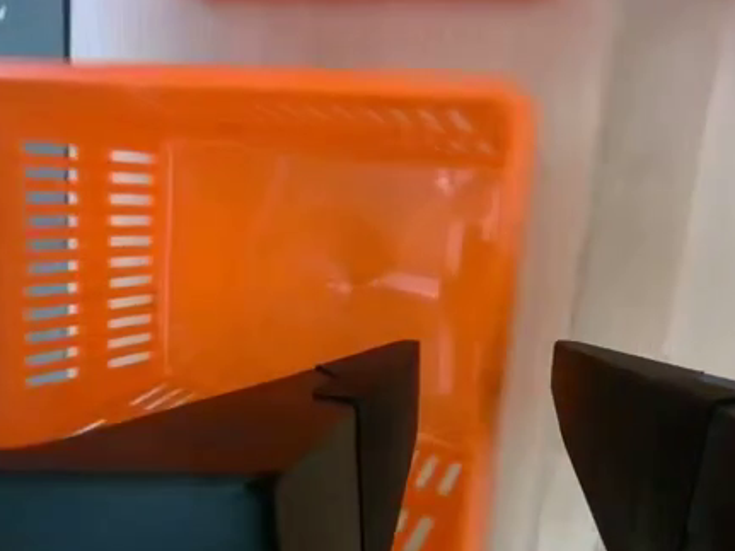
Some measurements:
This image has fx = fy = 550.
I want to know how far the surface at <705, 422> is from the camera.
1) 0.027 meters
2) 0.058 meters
2
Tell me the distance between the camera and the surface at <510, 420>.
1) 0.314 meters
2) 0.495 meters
1
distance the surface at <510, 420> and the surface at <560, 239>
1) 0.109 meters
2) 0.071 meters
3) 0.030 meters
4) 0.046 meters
1
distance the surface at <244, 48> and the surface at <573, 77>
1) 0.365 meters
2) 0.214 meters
2
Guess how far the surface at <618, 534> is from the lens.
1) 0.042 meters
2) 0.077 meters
2
